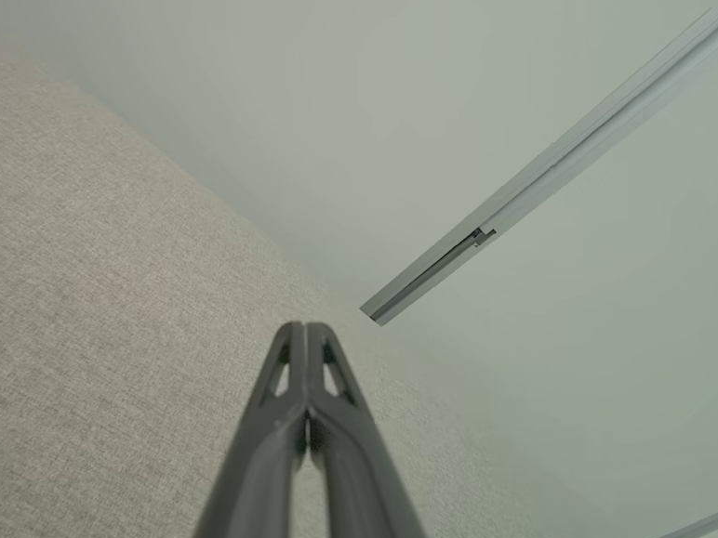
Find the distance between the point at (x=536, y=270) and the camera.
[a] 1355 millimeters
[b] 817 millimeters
b
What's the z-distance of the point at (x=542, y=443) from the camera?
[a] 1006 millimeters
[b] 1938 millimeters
a
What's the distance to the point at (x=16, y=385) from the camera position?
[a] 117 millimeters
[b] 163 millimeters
b
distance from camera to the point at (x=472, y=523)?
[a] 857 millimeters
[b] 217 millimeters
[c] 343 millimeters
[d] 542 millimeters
c
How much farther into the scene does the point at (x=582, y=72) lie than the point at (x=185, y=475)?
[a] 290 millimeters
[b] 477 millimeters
b
